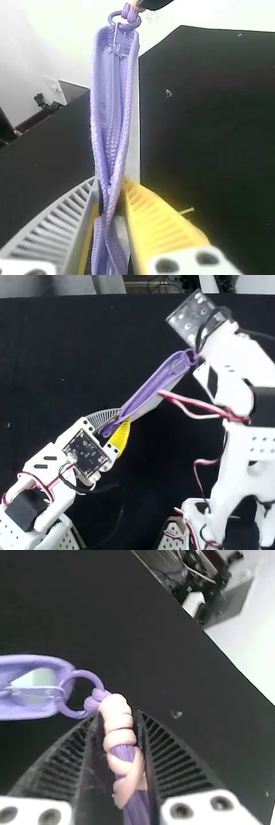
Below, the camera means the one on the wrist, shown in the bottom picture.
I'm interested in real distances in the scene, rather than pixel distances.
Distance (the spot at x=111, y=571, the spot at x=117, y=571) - 1.0cm
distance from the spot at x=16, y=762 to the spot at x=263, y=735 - 44.7cm
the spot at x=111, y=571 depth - 39.5cm
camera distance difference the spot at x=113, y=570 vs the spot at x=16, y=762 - 10.5cm
